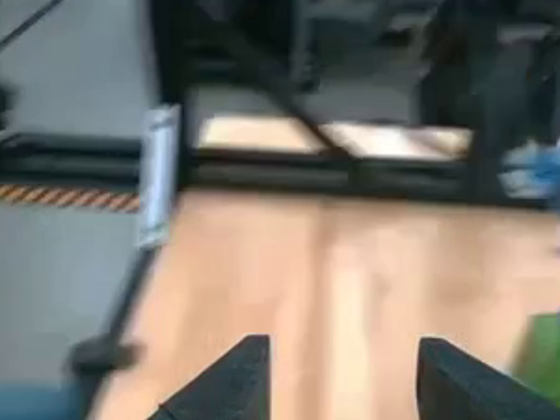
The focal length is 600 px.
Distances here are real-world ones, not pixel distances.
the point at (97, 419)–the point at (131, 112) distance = 234.5 cm
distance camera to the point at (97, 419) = 47.0 cm
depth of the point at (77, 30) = 346.6 cm
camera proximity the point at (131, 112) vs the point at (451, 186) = The point at (451, 186)
